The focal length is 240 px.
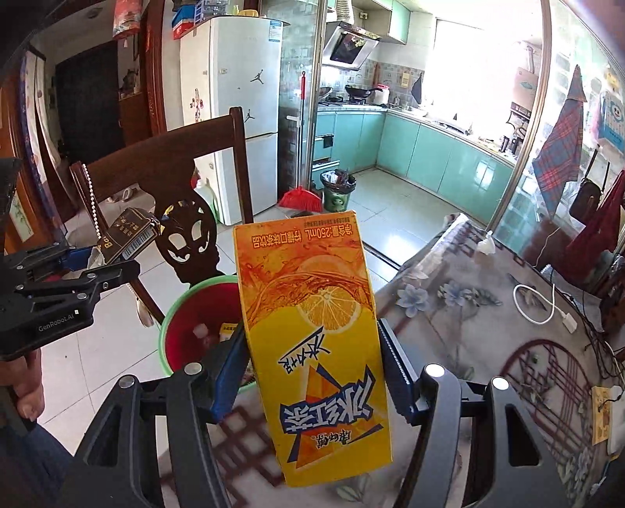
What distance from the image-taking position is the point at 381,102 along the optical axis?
227.5cm

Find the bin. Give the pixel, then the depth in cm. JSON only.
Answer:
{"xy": [176, 317], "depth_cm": 40.2}

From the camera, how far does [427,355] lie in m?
0.288

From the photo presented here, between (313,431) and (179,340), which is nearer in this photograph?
(313,431)

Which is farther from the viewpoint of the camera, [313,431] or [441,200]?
[441,200]

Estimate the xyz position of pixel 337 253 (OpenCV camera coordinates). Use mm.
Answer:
(11, -4, 103)

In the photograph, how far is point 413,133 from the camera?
7.014ft

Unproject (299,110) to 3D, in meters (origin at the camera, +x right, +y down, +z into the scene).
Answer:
(-0.093, -1.021, 1.374)

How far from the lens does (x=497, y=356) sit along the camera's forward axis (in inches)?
10.98

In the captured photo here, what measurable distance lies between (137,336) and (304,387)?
1335 mm

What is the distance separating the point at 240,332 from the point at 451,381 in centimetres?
8.6

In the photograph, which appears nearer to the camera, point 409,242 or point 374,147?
point 409,242

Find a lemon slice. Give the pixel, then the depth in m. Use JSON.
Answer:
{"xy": [330, 311], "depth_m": 0.099}

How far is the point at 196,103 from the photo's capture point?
114.2 cm

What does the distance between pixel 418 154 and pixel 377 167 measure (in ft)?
1.899

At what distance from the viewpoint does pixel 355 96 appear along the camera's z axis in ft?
6.976

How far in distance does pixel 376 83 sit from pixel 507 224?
9.084 feet

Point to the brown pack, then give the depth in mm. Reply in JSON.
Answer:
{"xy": [129, 235], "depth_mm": 151}

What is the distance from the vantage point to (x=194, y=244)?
549 millimetres

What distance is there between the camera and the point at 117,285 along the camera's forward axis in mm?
130
